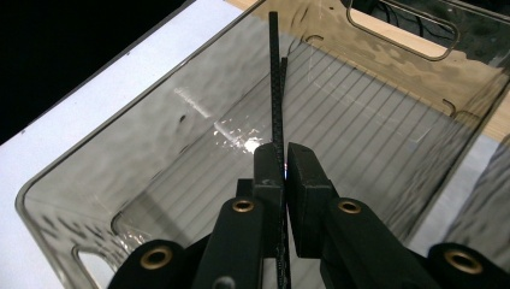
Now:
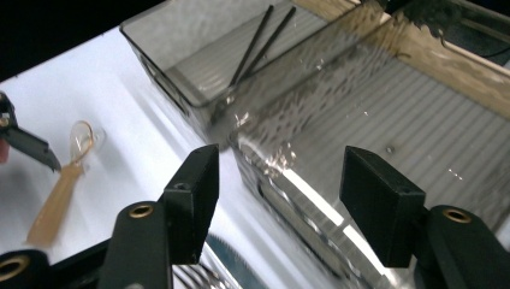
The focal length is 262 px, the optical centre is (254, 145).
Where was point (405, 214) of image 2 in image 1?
on the gripper
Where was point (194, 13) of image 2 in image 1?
[165, 113]
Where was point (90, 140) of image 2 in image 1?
out of view
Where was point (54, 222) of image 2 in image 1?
out of view
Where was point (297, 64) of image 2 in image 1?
hidden
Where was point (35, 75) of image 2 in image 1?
out of view
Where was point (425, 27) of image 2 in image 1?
out of view
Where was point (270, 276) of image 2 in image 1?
out of view
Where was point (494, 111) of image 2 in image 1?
out of view
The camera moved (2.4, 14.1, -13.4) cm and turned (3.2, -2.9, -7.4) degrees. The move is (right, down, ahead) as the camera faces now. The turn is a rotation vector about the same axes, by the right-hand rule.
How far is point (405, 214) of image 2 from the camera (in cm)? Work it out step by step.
Same point in image 1: it moves with the camera, so can't triangulate
Depth by eye ≈ 7.1 cm
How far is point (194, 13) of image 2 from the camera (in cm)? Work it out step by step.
Same point in image 1: (165, 113)
Lens distortion: small
With the camera's turn undone = (165, 113) rotated by (-3.2, 2.9, 7.4) degrees = (184, 118)
Shift in y = 118 - 13 = 105 px
Pixels from centre = 118 - 145 = -27 px
Depth = (focal length × move down - pixels from centre × move ahead) / shift = (262 × 14.1 - (-27) × (-13.4)) / 105 = (3694.2 - 361.8) / 105 = 3332.4 / 105 = 31.7 cm
